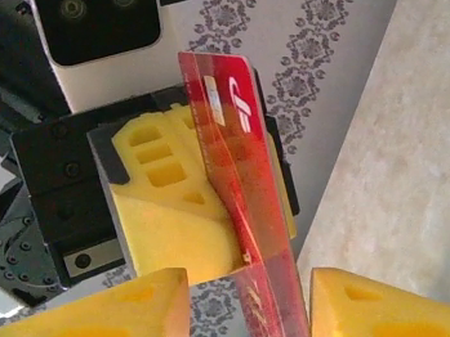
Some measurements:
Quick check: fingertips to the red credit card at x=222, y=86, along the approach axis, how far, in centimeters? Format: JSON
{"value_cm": 3.0}
